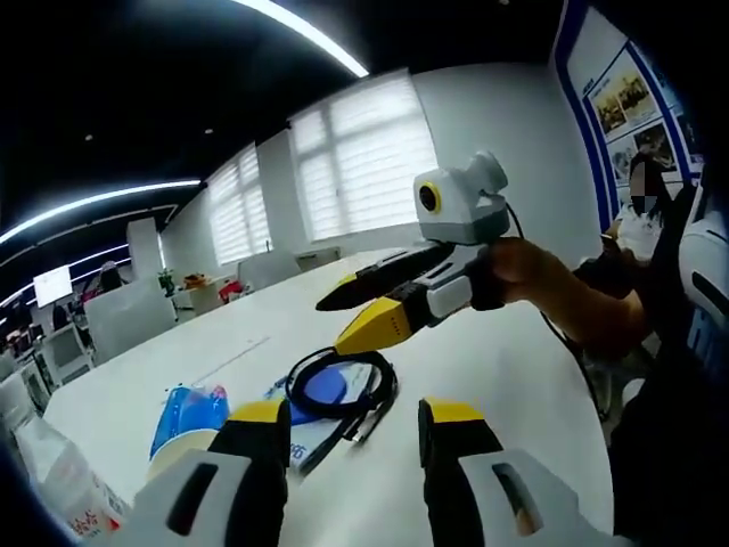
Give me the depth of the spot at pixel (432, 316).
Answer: 154 millimetres.
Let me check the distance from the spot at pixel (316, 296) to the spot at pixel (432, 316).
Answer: 652 millimetres.
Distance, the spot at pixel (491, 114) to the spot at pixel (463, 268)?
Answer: 2361 millimetres.
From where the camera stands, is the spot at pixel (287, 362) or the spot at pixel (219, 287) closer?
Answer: The spot at pixel (287, 362).
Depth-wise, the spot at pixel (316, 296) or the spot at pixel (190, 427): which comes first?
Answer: The spot at pixel (190, 427).
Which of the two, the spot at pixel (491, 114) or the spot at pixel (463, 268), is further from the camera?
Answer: The spot at pixel (491, 114).
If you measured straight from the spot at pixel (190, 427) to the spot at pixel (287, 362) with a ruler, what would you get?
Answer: 218 millimetres.
